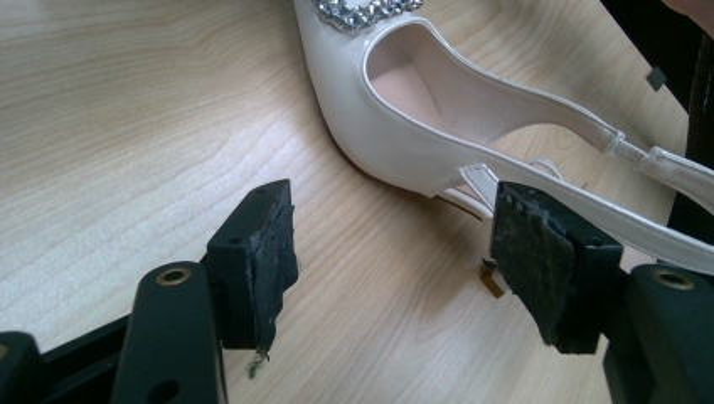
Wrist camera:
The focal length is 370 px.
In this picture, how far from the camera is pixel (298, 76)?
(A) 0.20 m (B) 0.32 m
(A)
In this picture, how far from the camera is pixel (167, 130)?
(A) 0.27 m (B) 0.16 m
(B)
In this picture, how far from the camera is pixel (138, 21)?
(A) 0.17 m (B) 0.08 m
(A)
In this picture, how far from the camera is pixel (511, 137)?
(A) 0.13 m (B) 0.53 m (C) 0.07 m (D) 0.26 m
(D)
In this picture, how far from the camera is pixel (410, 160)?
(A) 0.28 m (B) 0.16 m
(B)
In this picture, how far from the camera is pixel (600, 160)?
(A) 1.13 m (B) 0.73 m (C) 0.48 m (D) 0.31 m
(D)
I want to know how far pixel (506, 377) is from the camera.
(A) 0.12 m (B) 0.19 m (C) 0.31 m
(B)
